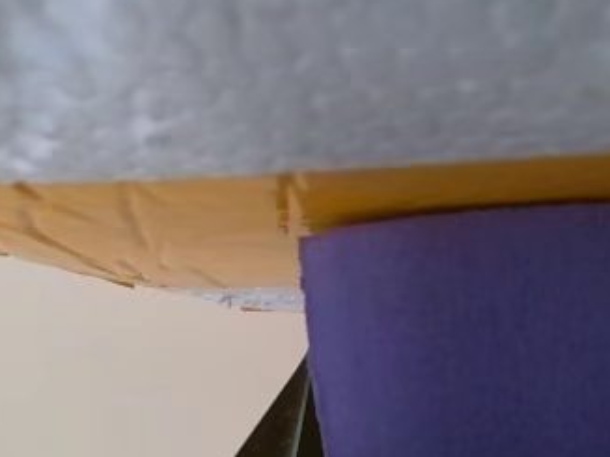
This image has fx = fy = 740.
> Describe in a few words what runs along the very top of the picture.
a grey, rough-textured surface
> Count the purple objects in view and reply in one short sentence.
There is one purple object in view.
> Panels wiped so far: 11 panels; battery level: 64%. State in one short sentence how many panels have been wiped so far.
So far, 11 panels have been wiped.
> Give me the depth of the spot near x=510, y=426. Give it in centimeters. A rough figure will do. Spell it out.
Six centimetres
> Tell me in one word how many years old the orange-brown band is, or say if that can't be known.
Unknown
